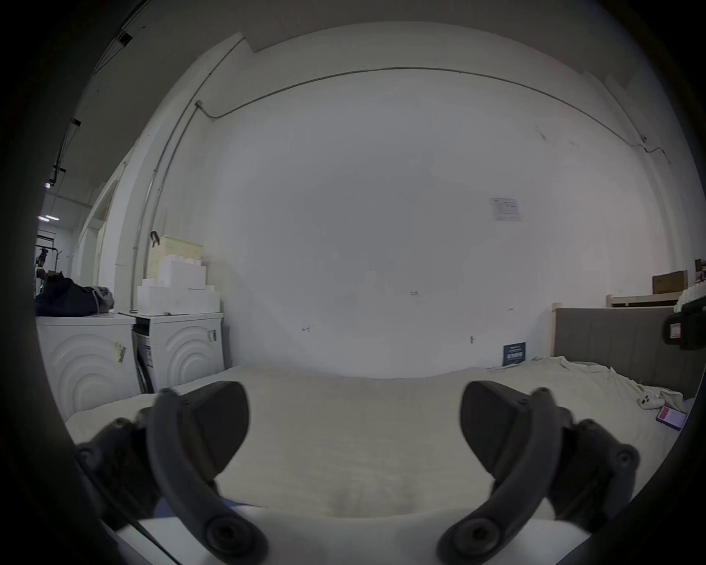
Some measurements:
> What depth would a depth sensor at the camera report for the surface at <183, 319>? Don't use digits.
Ninety centimetres
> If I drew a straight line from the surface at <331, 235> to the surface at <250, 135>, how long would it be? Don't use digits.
One hundred forty centimetres
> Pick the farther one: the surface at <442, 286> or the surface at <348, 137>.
The surface at <348, 137>
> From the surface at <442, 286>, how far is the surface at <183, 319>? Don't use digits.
One hundred forty-nine centimetres
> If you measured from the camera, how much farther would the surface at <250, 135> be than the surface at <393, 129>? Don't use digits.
Twenty-four centimetres
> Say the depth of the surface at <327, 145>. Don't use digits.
One hundred thirty-two centimetres
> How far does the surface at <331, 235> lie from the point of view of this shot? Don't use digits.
One hundred twenty-six centimetres
